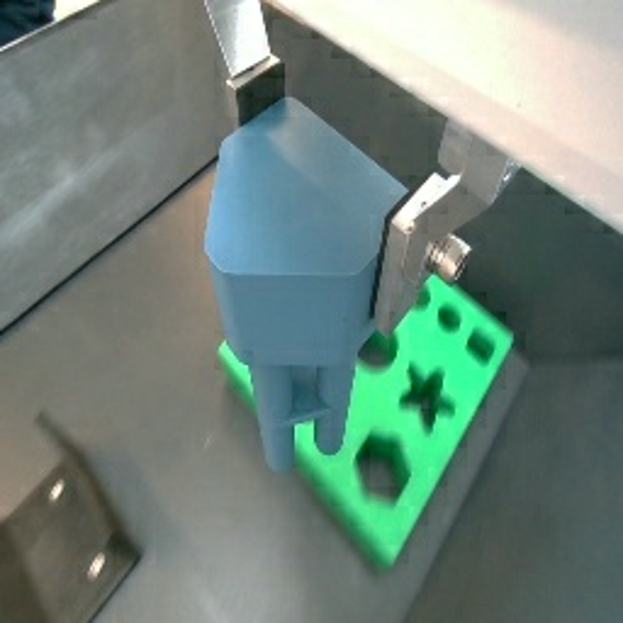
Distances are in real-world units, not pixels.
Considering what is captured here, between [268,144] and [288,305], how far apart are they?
0.04 meters

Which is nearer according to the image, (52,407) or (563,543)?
(563,543)

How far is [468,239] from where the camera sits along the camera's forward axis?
463 millimetres

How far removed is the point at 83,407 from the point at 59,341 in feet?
0.27

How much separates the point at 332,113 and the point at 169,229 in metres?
0.26

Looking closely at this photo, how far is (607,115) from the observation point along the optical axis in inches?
2.27

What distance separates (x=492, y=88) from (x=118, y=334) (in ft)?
1.59

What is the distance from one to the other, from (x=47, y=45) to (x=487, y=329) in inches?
22.97

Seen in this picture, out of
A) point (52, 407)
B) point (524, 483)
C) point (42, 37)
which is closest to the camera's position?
point (524, 483)

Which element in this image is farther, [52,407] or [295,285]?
[52,407]

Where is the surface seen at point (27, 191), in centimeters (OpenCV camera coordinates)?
(-34.6, -11.3, 47.1)

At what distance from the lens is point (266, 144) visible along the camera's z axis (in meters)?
0.13

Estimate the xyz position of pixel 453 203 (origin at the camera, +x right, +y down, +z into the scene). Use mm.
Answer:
(39, -21, 99)

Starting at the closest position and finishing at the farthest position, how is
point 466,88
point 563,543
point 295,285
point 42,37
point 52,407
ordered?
point 466,88 < point 295,285 < point 563,543 < point 52,407 < point 42,37

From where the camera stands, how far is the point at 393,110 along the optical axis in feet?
1.52

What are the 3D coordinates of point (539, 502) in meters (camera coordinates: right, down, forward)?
(0.212, 0.129, 0.339)

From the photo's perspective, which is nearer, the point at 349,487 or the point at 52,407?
the point at 349,487

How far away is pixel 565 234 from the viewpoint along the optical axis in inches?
14.94

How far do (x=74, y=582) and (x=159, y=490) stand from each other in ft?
0.30

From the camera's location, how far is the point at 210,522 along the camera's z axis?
0.38 meters

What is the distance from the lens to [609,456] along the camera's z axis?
328 millimetres

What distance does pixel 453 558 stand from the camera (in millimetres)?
354

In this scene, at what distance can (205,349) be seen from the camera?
18.26 inches
